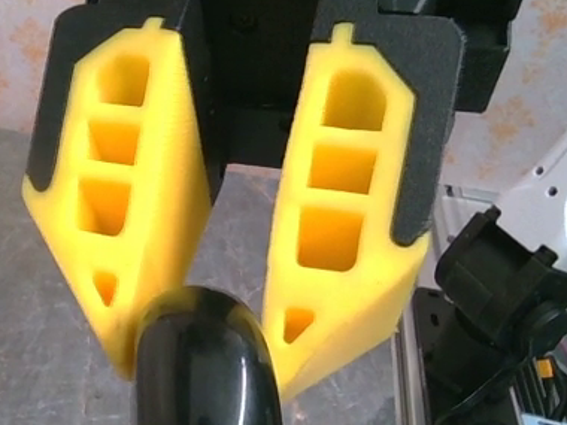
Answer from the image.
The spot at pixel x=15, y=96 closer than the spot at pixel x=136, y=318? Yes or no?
no
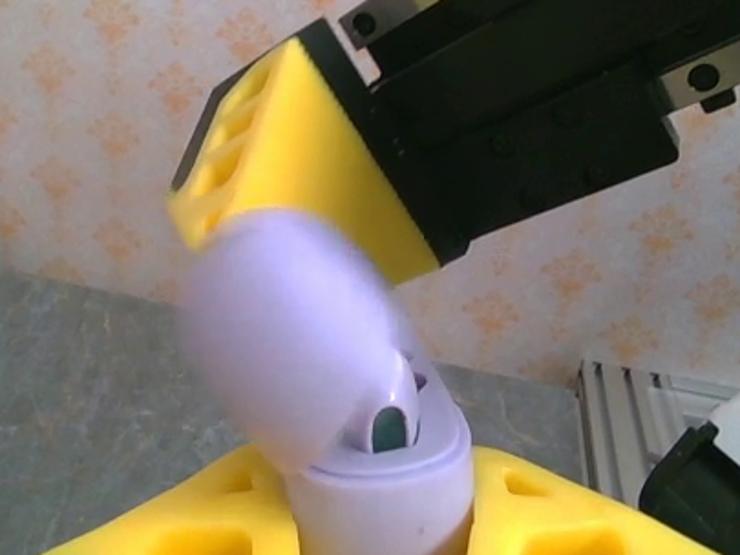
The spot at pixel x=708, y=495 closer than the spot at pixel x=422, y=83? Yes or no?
no
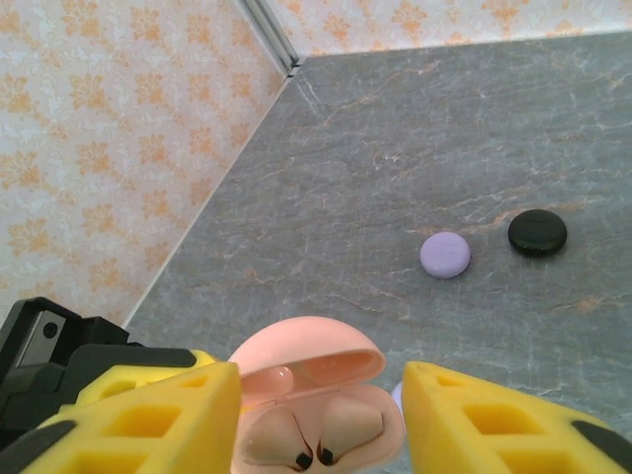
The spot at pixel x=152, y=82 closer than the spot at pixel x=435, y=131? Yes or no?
no
